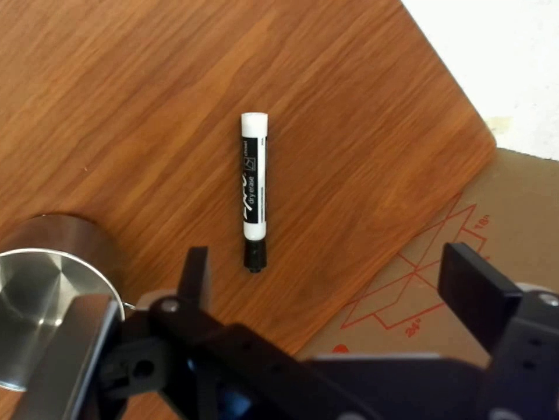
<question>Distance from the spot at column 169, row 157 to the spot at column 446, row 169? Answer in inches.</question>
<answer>The actual distance between the spot at column 446, row 169 and the spot at column 169, row 157 is close to 9.0 inches.</answer>
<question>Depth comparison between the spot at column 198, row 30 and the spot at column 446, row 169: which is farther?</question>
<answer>Out of the spot at column 198, row 30 and the spot at column 446, row 169, the one further from the camera is the spot at column 446, row 169.</answer>
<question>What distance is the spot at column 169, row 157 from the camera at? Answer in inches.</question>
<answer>From where the picture was taken, the spot at column 169, row 157 is about 11.9 inches away.</answer>
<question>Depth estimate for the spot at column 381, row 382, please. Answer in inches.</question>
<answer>From the viewpoint of this photo, the spot at column 381, row 382 is 3.5 inches away.</answer>
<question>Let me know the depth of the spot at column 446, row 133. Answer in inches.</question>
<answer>In this image, the depth of the spot at column 446, row 133 is roughly 14.1 inches.</answer>
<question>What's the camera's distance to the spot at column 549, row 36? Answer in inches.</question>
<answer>The z-distance from the camera to the spot at column 549, row 36 is 14.5 inches.</answer>
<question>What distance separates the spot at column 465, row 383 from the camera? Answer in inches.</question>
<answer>In camera coordinates, the spot at column 465, row 383 has a depth of 3.5 inches.</answer>
